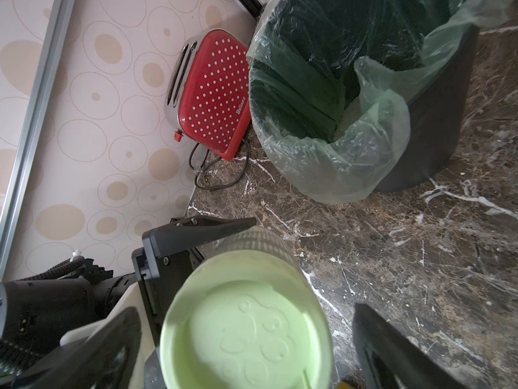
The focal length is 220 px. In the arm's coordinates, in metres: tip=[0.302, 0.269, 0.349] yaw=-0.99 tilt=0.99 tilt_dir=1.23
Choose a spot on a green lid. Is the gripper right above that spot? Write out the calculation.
Green lid: pixel (246, 330)
Spot straight below the gripper: (247, 317)
Offset right in the image ≈ 0.000 m
Offset up in the image ≈ -0.005 m
Image right, in the arm's axes = (cos(yaw), sin(yaw)) = (cos(-0.99), sin(-0.99)) = (0.549, -0.836)
Image up, in the arm's axes = (-sin(yaw), cos(yaw)) = (0.836, 0.549)
Move = offset right × image right + offset up × image up = 0.000 × (0.549, -0.836) + (-0.005) × (0.836, 0.549) = (-0.004, -0.003) m
New position = tip + move = (0.302, 0.269) + (-0.004, -0.003) = (0.298, 0.266) m
Length of the move = √((-0.004)² + (-0.003)²) = 0.005 m
Lined up (within 0.02 m)? 0.005 < 0.02, so yes
